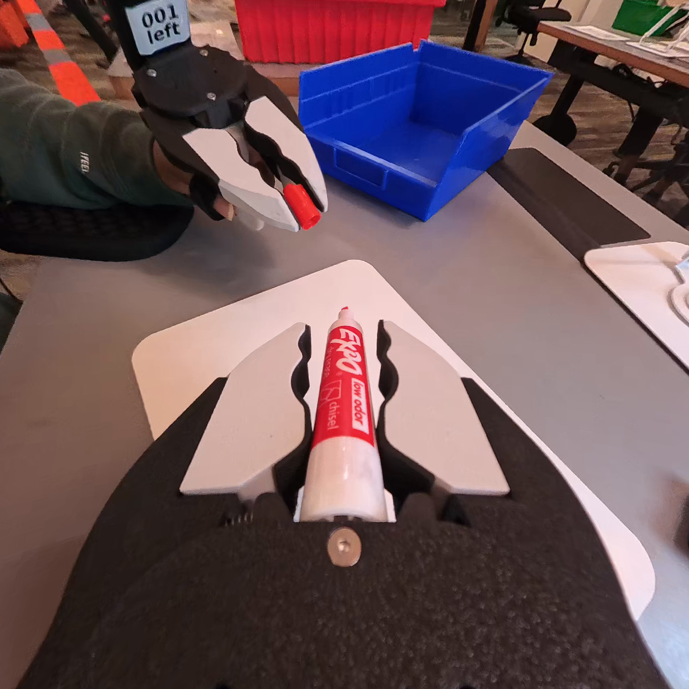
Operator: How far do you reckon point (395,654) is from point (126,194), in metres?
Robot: 0.381
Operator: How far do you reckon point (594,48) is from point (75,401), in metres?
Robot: 2.247
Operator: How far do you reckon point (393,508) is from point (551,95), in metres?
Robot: 4.578
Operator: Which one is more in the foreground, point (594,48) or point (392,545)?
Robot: point (392,545)
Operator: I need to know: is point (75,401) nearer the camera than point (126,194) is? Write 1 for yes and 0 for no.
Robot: 1
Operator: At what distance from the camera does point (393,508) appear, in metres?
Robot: 0.181
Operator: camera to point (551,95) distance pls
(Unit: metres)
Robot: 3.098
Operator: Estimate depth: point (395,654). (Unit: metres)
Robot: 0.039
